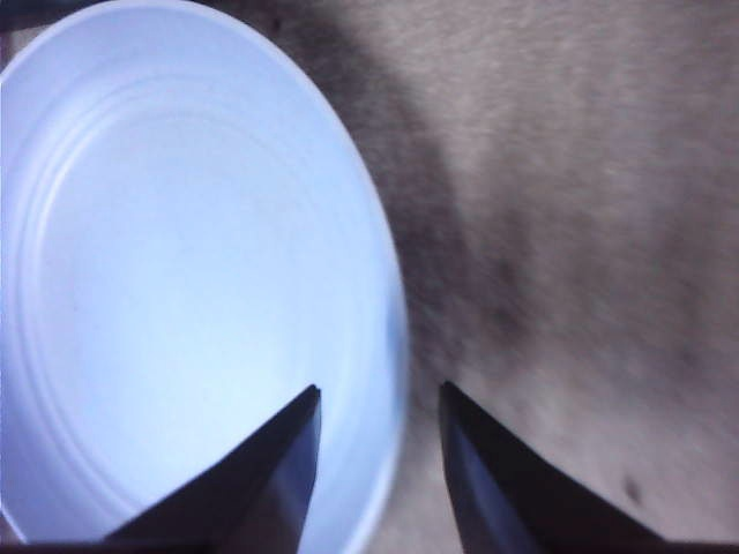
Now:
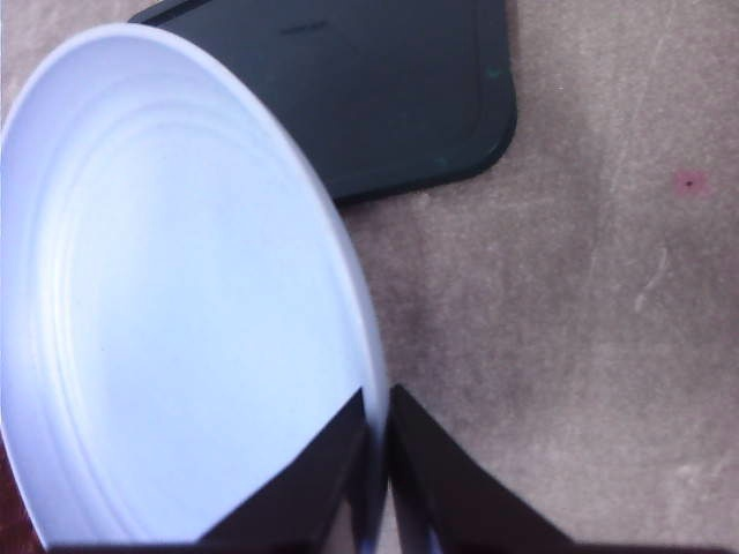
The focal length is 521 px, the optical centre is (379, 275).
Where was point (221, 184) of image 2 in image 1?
out of view
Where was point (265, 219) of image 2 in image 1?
out of view
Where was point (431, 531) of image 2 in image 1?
on the gripper
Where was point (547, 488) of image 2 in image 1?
[614, 408]
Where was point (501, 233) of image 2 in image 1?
[594, 19]
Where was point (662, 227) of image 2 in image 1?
out of view
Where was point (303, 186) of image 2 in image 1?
moved
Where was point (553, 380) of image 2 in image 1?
[647, 259]
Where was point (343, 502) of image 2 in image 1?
on the gripper
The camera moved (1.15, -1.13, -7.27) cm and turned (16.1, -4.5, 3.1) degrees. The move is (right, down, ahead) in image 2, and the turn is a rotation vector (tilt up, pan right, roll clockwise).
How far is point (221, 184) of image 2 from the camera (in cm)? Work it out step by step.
Same point in image 1: out of view, so can't triangulate
Depth by eye ≈ 15.2 cm
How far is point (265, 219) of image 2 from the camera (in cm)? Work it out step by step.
Same point in image 1: out of view, so can't triangulate
Depth by eye ≈ 14.2 cm
